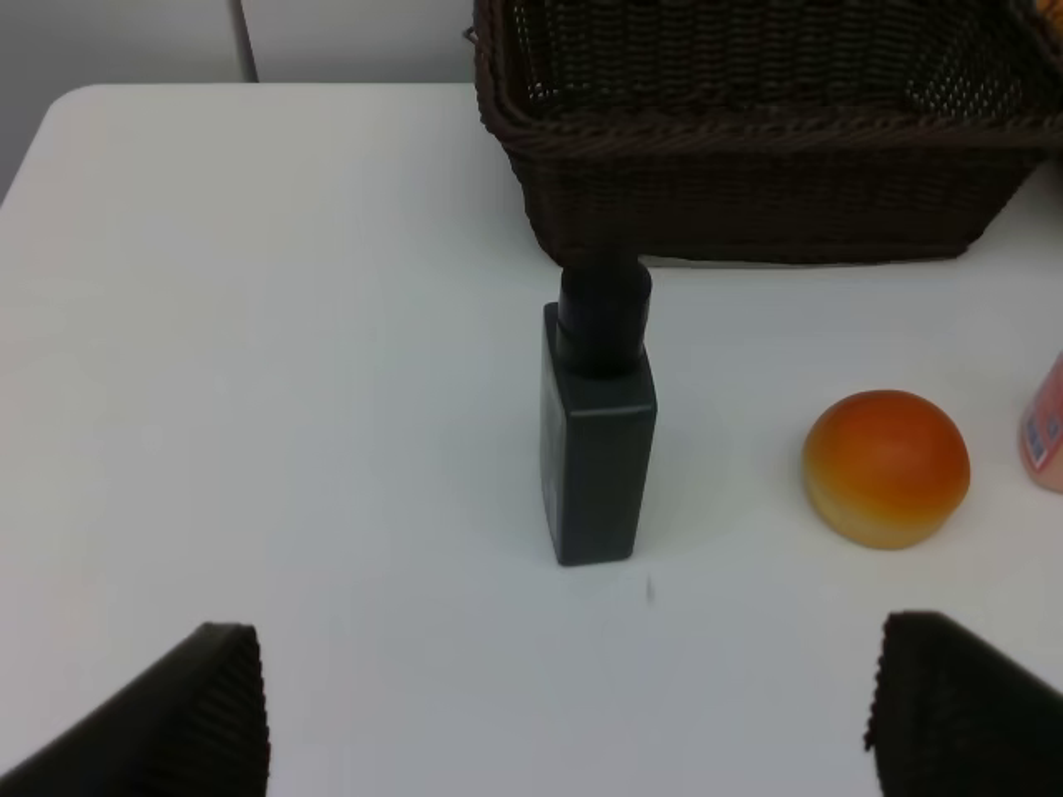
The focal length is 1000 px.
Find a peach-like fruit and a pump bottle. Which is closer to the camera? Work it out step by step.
Peach-like fruit: pixel (887, 469), depth ≈ 41.2 cm
Pump bottle: pixel (598, 450), depth ≈ 35.9 cm
Depths: 35.9 < 41.2
Answer: pump bottle
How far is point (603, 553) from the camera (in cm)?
43.1
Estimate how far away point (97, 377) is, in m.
0.502
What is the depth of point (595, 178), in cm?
49.7
